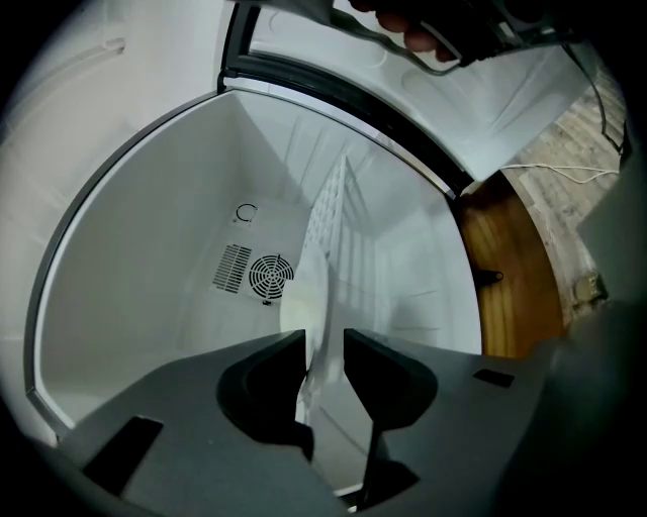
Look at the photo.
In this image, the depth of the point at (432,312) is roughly 235 mm.
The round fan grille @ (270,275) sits 277 mm from the camera.
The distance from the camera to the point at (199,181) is 173 mm.
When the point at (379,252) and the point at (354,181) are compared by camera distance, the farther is the point at (379,252).
